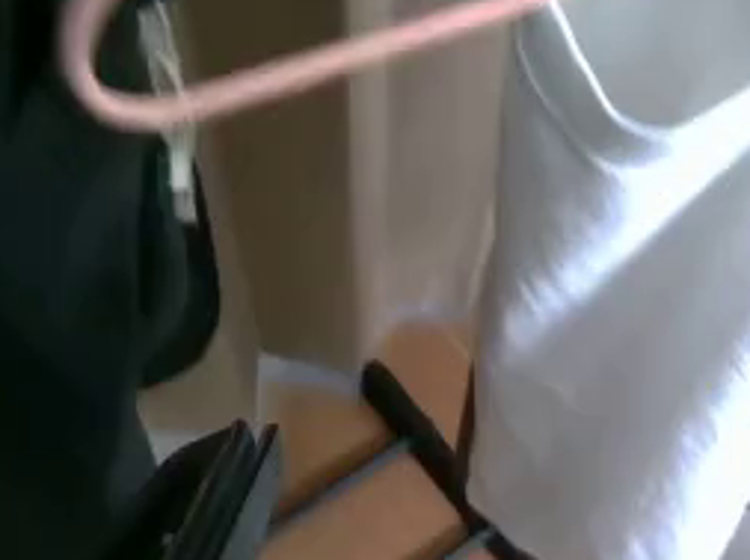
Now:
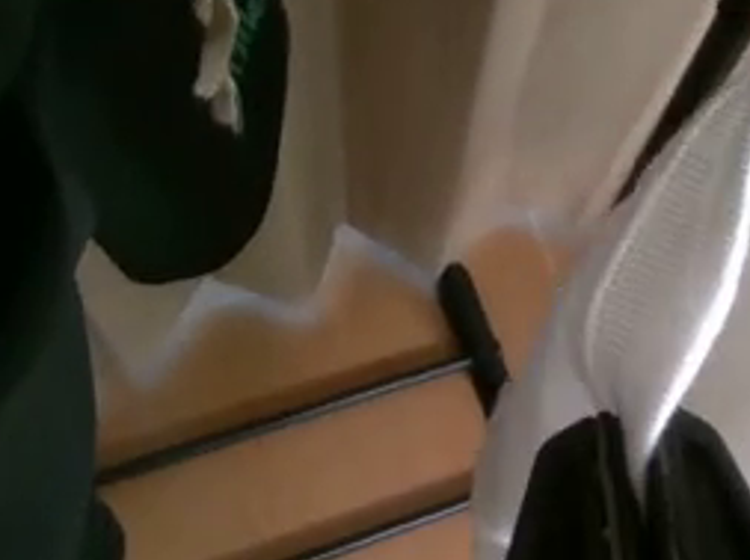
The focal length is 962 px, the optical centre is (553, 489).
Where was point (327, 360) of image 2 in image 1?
[282, 477]
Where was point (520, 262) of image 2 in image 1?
[428, 347]
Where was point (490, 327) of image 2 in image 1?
[418, 407]
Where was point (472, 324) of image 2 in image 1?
[401, 409]
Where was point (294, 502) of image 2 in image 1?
out of view
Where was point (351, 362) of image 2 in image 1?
[303, 473]
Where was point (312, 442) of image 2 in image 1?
[290, 552]
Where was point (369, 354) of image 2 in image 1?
[317, 461]
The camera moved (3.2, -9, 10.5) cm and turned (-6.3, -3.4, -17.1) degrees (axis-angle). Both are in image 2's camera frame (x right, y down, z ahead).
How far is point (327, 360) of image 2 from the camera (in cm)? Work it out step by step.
In image 1: (282, 477)
Lens distortion: small
Without the rotation = (282, 477) rotated by (6.3, 3.4, 17.1) degrees = (370, 302)
Parallax in y = 302 - 360 = -58 px
Pixels from centre = 302 - 489 = -187 px
Depth = (focal length * move down - pixels from centre * move ahead) / parallax = (962 * (-9) - (-187) * 10.5) / (-58) = (-8658 - (-1963.5)) / (-58) = -6694.5 / (-58) = 115.4 cm
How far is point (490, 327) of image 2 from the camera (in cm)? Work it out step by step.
In image 1: (418, 407)
Lens distortion: small
Without the rotation = (418, 407) rotated by (6.3, 3.4, 17.1) degrees = (519, 273)
Parallax in y = 273 - 327 = -54 px
Pixels from centre = 273 - 489 = -216 px
Depth = (focal length * move down - pixels from centre * move ahead) / parallax = (962 * (-9) - (-216) * 10.5) / (-54) = (-8658 - (-2268)) / (-54) = -6390 / (-54) = 118.3 cm
